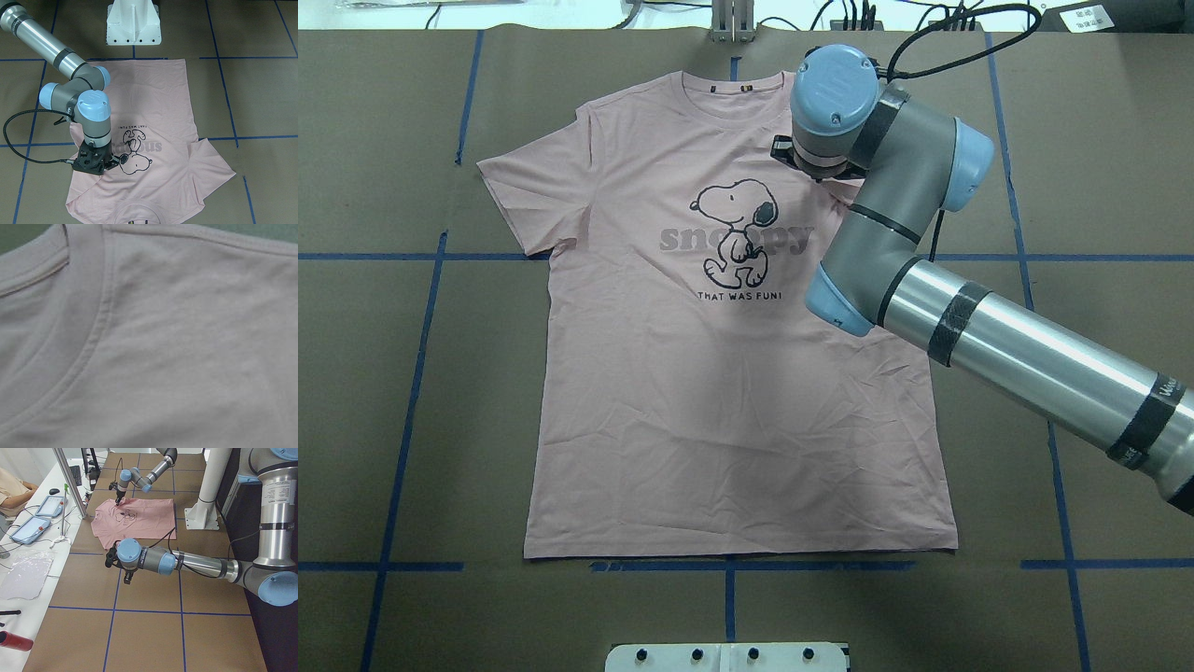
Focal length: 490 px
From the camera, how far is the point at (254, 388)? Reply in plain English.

Along the camera's viewing axis, the point at (254, 388) is 20.3 cm out.

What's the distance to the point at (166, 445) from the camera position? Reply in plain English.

The point at (166, 445) has a depth from the camera of 19.8 cm.

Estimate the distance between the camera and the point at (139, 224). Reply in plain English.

The estimated depth of the point at (139, 224) from the camera is 24.9 cm.

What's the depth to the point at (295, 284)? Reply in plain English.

From where the picture was taken, the point at (295, 284) is about 22.3 cm away.

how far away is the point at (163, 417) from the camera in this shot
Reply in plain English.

The camera sees the point at (163, 417) at a depth of 20.4 cm.

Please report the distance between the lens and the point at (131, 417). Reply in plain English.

From the viewpoint of this photo, the point at (131, 417) is 20.6 cm away.

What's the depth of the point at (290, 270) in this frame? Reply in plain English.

The range from the camera to the point at (290, 270) is 22.6 cm.

